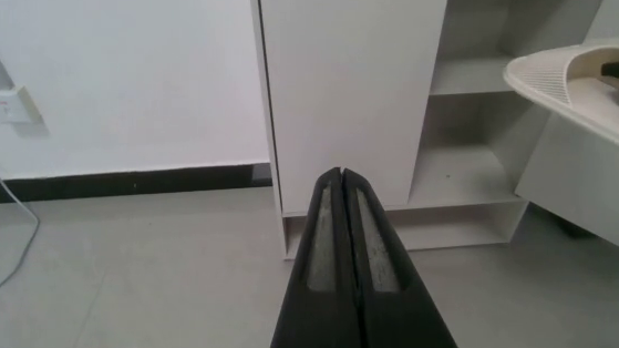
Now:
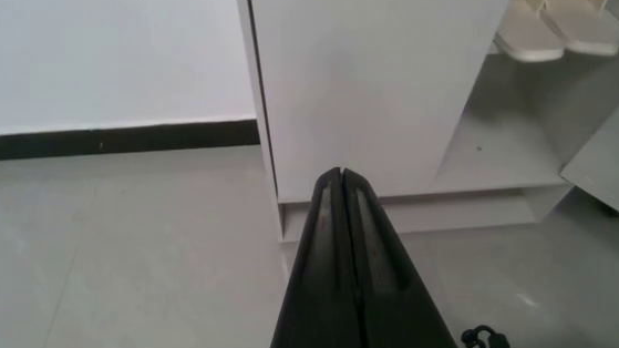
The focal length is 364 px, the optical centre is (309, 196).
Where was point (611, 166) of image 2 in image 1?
[549, 179]
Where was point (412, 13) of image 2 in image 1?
[373, 61]
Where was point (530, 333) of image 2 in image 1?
[507, 331]
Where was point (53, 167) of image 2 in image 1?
[93, 205]
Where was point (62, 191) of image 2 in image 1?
[99, 223]
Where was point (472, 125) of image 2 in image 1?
[441, 159]
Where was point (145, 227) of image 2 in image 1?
[168, 250]
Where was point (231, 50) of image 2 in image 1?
[247, 106]
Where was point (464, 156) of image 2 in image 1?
[435, 181]
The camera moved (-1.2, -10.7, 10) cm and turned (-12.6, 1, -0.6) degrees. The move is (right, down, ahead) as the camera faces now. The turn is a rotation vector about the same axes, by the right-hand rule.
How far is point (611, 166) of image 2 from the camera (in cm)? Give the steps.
Match in image 1: (549, 179)
Lens distortion: too large to triangulate
Depth ~ 44.4 cm
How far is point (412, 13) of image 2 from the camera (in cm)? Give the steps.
Match in image 1: (373, 61)
Lens distortion: small
Corrected for the turn = (373, 61) rotated by (12.6, -1, 0.6) degrees = (376, -39)
Disparity in y = -39 - 13 = -52 px
Pixels from centre = -39 - 196 = -235 px
Depth = (focal length * move down - pixels from centre * move ahead) / disparity = (364 * (-10.7) - (-235) * 10) / (-52) = (-3894.8 - (-2350)) / (-52) = -1544.8 / (-52) = 29.7 cm
